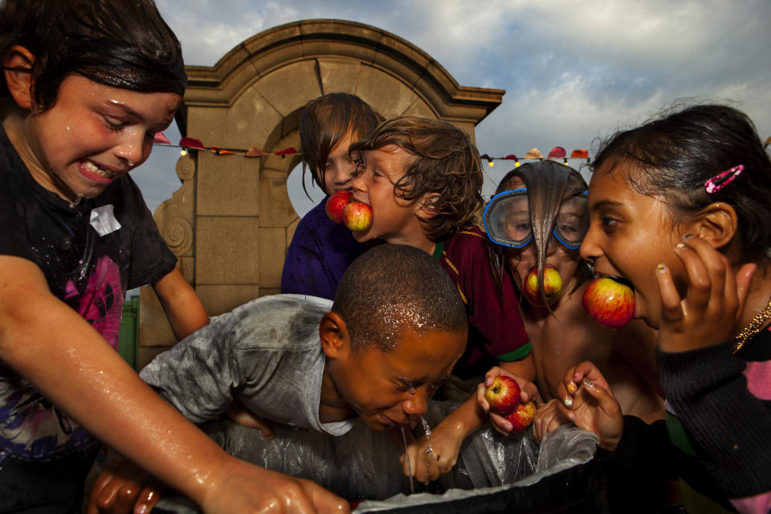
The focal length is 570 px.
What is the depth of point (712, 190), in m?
0.754
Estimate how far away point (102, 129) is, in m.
0.719
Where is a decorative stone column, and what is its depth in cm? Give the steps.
Position in the image: (267, 116)
Edge pixels: (139, 363), (386, 32)
Apparent size = √((386 − 139)² + (363 − 32)²) = 413 px
True size ≈ 188.2 cm
Depth = focal length × true size ÷ apparent size = 570 × 188.2 ÷ 413 = 259.7 cm
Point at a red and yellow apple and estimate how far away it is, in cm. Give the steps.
Position in the image: (609, 302)
Edge pixels: (588, 285), (631, 319)
Apparent size = √((631 − 588)² + (319 − 285)²) = 55 px
True size ≈ 7.8 cm
Depth = focal length × true size ÷ apparent size = 570 × 7.8 ÷ 55 = 80.8 cm
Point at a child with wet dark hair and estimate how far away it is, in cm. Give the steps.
Position in the image: (444, 228)
Edge pixels: (409, 116), (483, 421)
Apparent size = √((483 − 409)² + (421 − 116)²) = 314 px
True size ≈ 59.6 cm
Depth = focal length × true size ÷ apparent size = 570 × 59.6 ÷ 314 = 108.2 cm
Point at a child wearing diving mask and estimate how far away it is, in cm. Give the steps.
Position in the image: (557, 312)
Edge pixels: (511, 170), (625, 411)
Apparent size = √((625 − 511)² + (411 − 170)²) = 267 px
True size ≈ 49.5 cm
Depth = focal length × true size ÷ apparent size = 570 × 49.5 ÷ 267 = 105.7 cm
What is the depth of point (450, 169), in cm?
111.9
